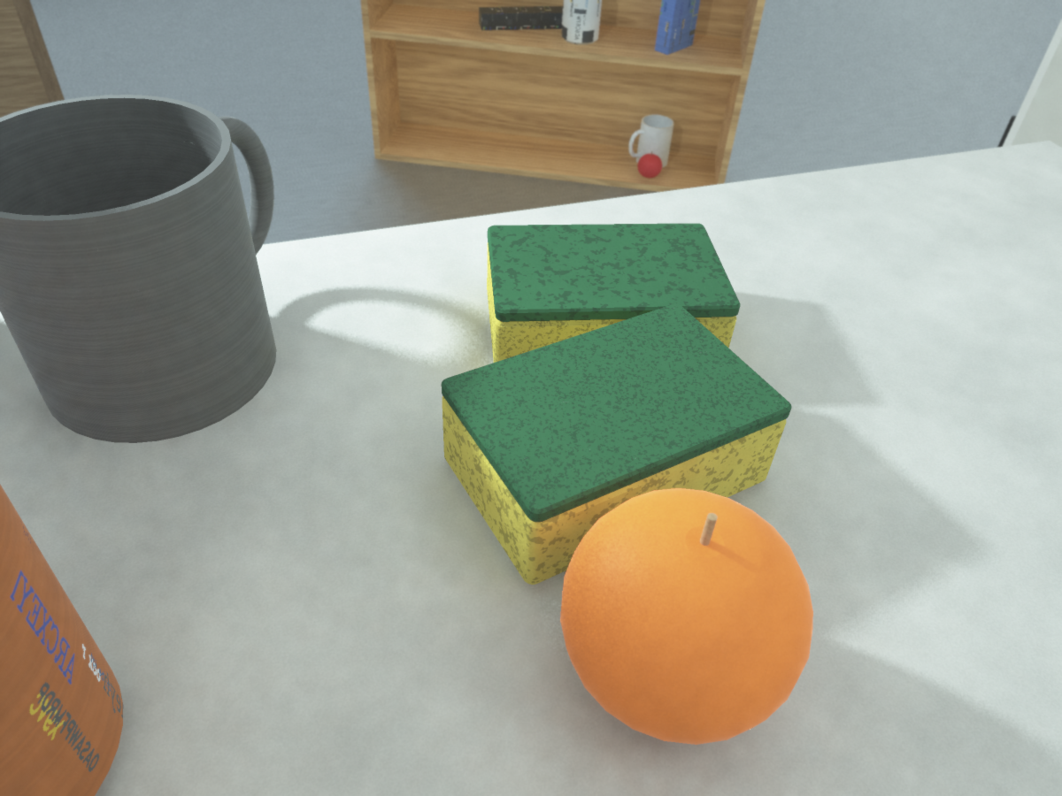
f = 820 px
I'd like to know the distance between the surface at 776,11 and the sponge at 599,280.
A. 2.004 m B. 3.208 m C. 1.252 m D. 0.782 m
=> B
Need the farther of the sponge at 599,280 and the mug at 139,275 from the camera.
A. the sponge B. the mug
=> A
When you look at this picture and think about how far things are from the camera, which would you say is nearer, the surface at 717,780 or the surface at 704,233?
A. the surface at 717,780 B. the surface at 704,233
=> A
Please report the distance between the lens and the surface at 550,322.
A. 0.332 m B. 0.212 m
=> A
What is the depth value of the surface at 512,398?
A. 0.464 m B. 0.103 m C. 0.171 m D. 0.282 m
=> D
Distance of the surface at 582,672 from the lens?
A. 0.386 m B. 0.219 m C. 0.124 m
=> B
